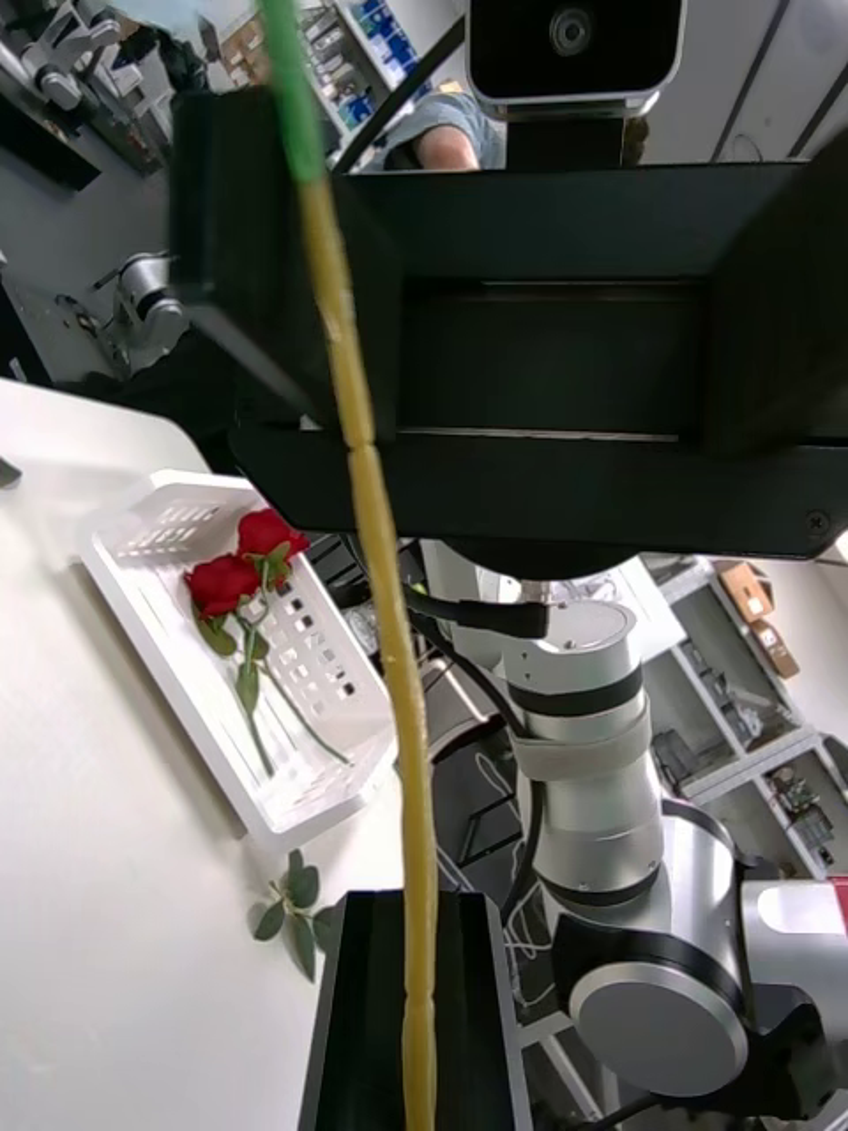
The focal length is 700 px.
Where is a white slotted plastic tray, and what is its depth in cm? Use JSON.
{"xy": [140, 555], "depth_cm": 73.9}
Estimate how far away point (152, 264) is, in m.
1.96
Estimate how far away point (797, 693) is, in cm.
484.4
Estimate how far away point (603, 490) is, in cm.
11.8
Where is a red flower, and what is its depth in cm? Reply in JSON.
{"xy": [260, 532], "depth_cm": 80.2}
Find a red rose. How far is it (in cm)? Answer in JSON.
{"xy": [219, 587], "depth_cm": 76.4}
